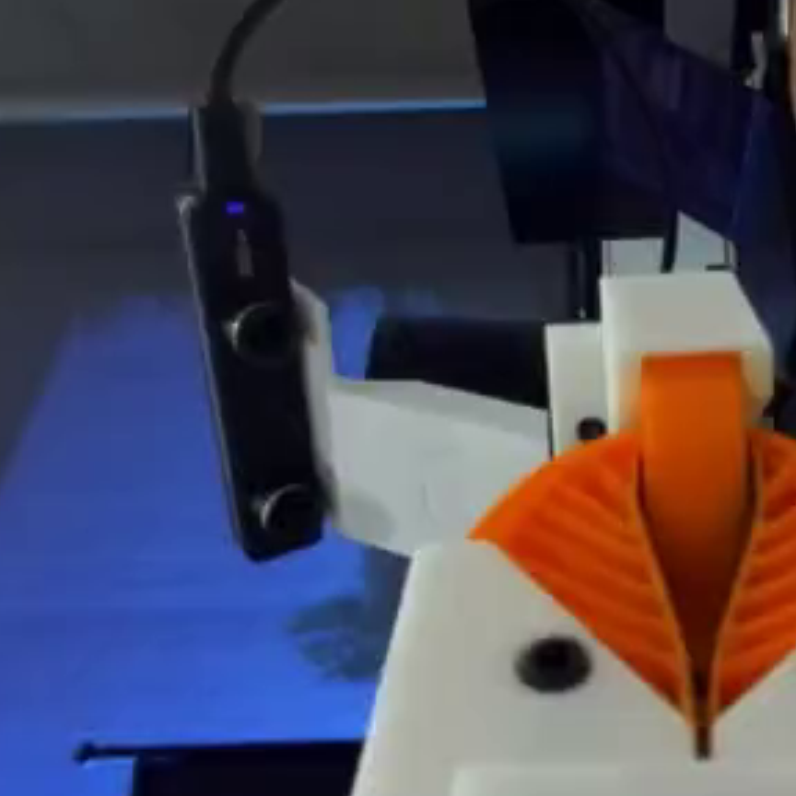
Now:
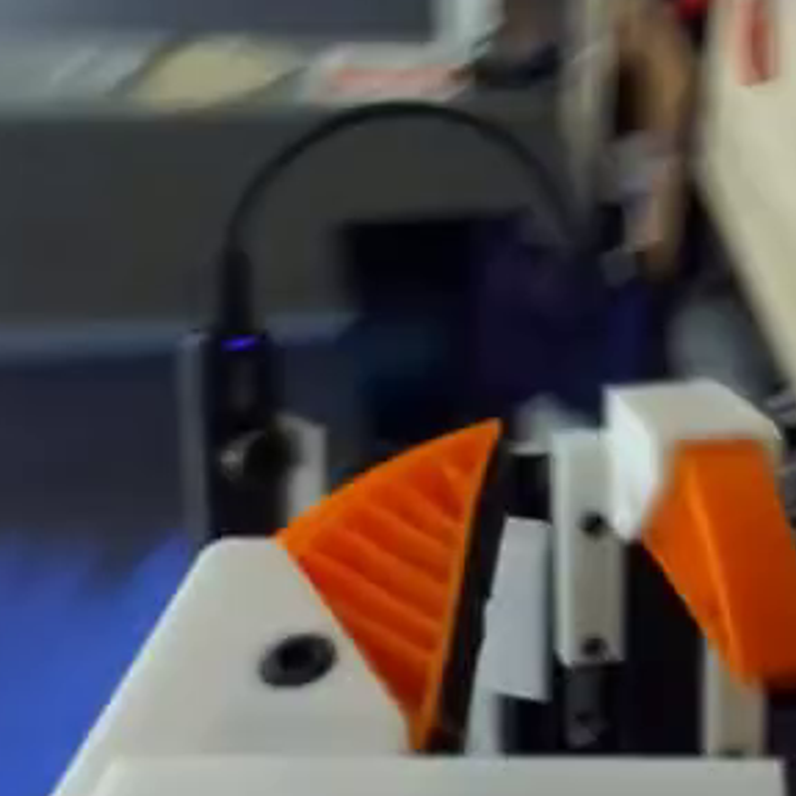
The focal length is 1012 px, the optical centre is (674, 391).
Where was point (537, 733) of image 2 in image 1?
hidden
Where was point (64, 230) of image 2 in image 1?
[220, 4]
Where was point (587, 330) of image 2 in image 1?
[710, 137]
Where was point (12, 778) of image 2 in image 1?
[204, 521]
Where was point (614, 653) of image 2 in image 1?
hidden
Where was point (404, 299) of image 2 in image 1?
[539, 87]
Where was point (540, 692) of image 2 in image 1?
hidden
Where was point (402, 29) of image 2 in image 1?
out of view
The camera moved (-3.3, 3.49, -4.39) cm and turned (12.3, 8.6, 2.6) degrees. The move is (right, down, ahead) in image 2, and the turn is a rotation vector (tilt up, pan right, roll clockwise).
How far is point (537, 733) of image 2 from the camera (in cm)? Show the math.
Match in image 1: hidden, so can't triangulate
Estimated depth: about 33.3 cm
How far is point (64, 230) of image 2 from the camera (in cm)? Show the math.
Match in image 1: (220, 4)
Lens distortion: small
Corrected for the turn = (220, 4) rotated by (-12.3, -8.6, -2.6) degrees = (42, 241)
Shift in x = 42 - 64 = -22 px
Pixels from centre = 42 - 674 = -632 px
Depth = (focal length * move right - pixels from centre * move ahead) / shift = (1012 * (-3.3) - (-632) * (-4.39)) / (-22) = (-3339.6 - 2774.48) / (-22) = -6114.08 / (-22) = 277.9 cm
